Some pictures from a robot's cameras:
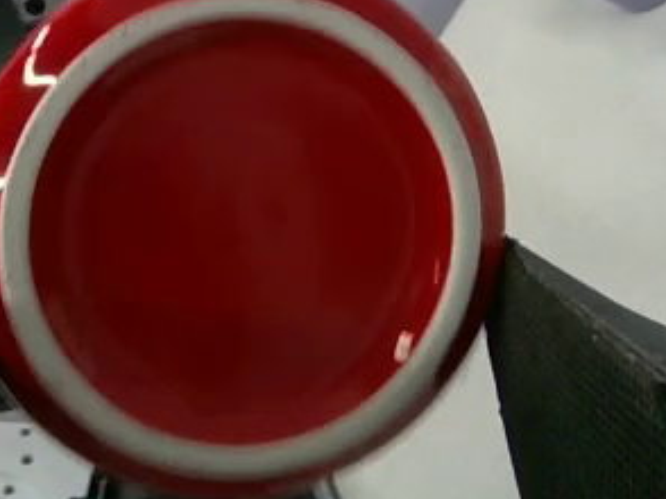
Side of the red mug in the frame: left.
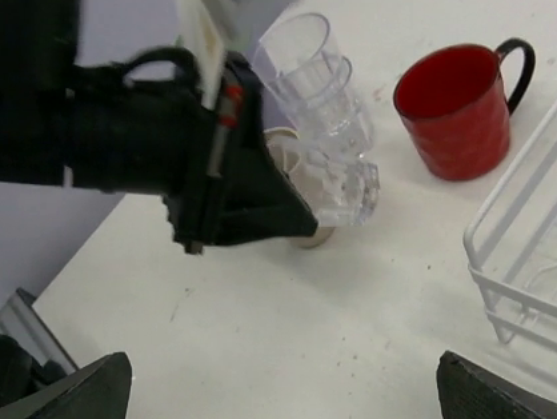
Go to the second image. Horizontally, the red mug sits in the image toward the right.
